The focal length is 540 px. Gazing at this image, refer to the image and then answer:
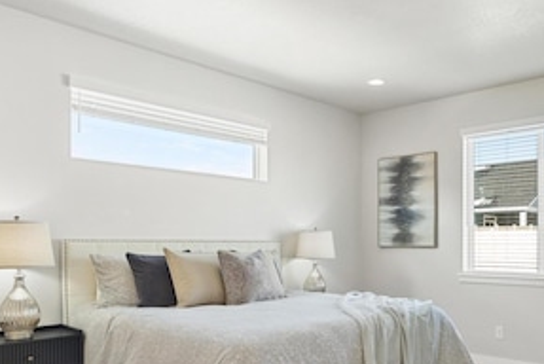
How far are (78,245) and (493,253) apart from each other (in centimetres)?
342

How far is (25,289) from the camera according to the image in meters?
3.35

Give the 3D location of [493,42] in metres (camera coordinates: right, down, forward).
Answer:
(1.57, -0.97, 3.72)

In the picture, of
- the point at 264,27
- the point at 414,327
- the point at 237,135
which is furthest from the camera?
the point at 237,135

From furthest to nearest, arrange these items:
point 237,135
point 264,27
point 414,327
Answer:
point 237,135, point 264,27, point 414,327

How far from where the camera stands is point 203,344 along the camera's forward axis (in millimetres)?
2542

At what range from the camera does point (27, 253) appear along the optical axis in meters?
3.16

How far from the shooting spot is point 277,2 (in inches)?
131

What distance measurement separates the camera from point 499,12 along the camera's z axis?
3.24 m

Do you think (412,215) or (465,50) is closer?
(465,50)

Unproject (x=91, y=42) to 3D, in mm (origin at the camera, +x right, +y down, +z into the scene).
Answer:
(-1187, -916, 4009)

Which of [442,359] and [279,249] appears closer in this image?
[442,359]

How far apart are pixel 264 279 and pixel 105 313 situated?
109cm

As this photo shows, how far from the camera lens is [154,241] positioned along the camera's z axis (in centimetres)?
413

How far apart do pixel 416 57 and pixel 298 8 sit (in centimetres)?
116

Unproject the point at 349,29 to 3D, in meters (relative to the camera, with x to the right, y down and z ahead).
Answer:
(0.54, -0.99, 3.65)

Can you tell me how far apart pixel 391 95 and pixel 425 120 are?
0.45m

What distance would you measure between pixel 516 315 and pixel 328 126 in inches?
102

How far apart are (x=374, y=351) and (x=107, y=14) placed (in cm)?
265

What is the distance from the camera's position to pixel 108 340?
10.5ft

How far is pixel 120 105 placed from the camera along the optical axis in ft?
13.6

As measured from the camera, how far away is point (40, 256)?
3.20 m

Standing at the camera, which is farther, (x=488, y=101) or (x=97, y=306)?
(x=488, y=101)
